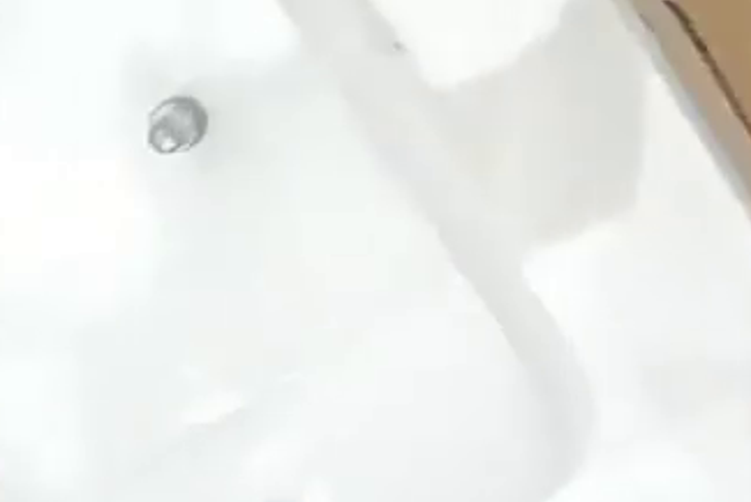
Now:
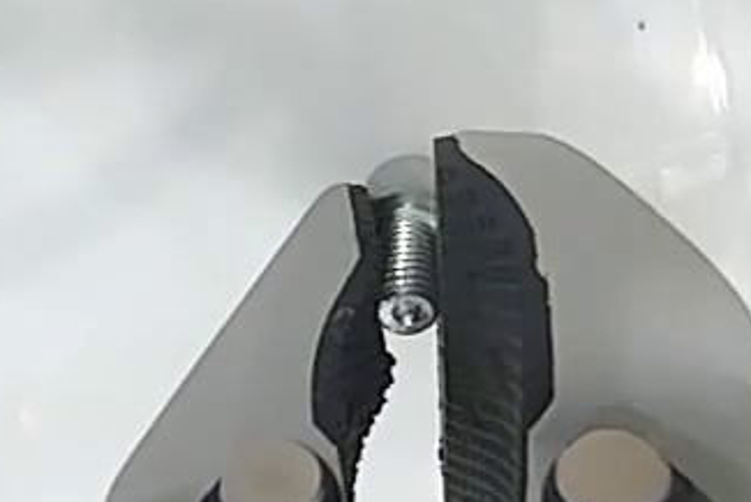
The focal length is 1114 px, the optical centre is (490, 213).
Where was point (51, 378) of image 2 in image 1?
[17, 285]
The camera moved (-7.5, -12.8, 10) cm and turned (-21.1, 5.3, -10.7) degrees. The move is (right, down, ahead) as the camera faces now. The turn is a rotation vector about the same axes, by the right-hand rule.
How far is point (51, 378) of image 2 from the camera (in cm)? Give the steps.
Match in image 1: (17, 285)
Lens distortion: small
With the camera's turn undone = (17, 285) rotated by (21.1, -5.3, 10.7) degrees = (-110, -254)
Parallax in y = -254 − 378 = -632 px
Pixels from centre = -254 − 213 = -467 px
Depth = (focal length × move down − pixels from centre × move ahead) ÷ parallax = (1114 × (-12.8) − (-467) × 10) ÷ (-632) = (-14259.2 − (-4670)) ÷ (-632) = -9589.2 ÷ (-632) = 15.2 cm
